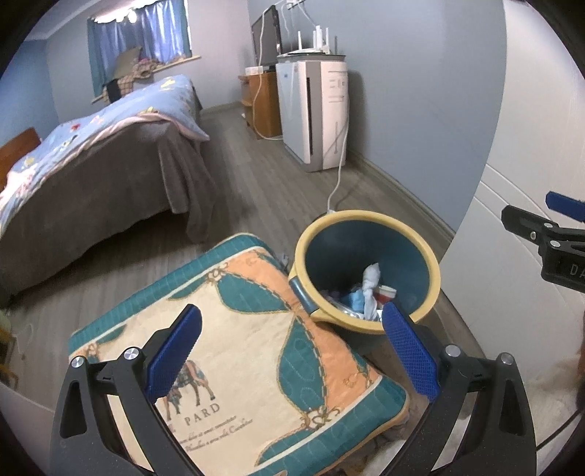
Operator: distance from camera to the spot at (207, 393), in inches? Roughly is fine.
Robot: Looks like 10 in.
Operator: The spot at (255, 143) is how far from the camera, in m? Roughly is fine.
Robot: The camera is 1.49 m from the spot at (255, 143).
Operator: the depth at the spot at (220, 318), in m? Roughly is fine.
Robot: 0.34 m from the camera.
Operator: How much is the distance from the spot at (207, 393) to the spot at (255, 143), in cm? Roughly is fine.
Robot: Around 154 cm.
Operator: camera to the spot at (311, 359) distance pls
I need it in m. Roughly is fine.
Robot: Roughly 0.28 m.
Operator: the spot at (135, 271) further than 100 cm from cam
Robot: nope
